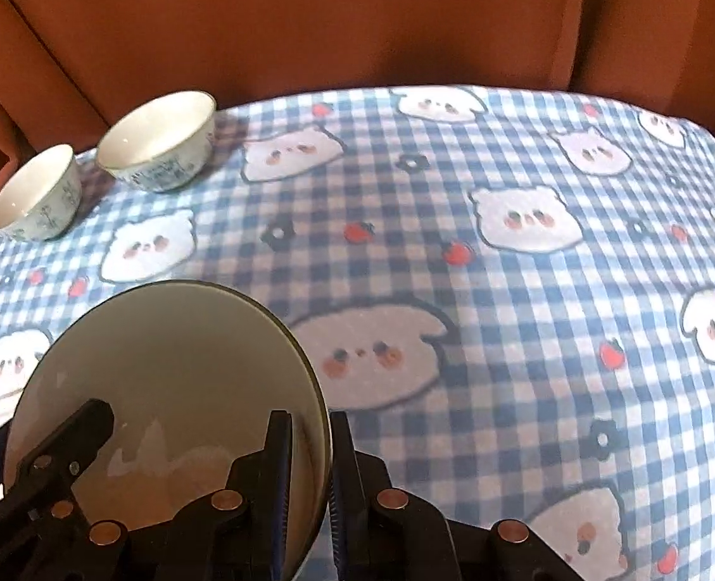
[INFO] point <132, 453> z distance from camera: 12.4 centimeters
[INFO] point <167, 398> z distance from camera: 12.9 centimeters
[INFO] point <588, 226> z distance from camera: 30.3 centimeters
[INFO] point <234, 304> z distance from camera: 11.5 centimeters
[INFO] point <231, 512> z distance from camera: 6.6 centimeters
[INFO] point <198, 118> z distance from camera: 33.3 centimeters
